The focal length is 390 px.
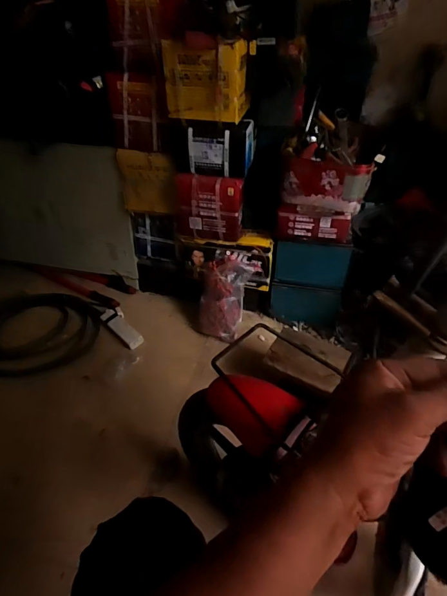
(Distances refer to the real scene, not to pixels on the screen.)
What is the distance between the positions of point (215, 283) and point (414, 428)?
1050 millimetres

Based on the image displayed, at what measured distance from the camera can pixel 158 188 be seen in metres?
1.236

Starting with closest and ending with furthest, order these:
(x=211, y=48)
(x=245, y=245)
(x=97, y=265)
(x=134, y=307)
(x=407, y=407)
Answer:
(x=407, y=407) < (x=211, y=48) < (x=245, y=245) < (x=134, y=307) < (x=97, y=265)

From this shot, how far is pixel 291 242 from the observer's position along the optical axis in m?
1.195

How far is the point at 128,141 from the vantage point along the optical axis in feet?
3.970

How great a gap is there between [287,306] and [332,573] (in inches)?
31.36

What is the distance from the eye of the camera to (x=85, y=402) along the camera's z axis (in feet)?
3.543

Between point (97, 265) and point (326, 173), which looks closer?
point (326, 173)

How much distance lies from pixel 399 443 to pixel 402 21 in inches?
58.55

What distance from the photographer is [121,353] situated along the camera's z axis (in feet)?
4.275

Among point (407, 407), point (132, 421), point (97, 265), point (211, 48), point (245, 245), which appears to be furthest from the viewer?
point (97, 265)

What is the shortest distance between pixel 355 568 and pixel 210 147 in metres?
1.085

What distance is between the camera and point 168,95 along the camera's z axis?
1046mm

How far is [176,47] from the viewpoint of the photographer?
968 millimetres

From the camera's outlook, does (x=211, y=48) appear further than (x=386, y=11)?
No

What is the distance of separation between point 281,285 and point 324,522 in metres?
1.097

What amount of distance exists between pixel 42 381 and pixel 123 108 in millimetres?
846

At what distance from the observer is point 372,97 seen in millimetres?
1396

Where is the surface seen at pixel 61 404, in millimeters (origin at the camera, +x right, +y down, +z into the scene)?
(-431, 284, 1027)

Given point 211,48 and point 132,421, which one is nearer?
point 211,48

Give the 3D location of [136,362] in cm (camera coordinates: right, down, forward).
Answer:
(-27.3, 20.4, 121.5)

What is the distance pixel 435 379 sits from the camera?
0.928ft

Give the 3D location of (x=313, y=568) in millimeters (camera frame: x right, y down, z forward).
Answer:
(60, 180, 257)
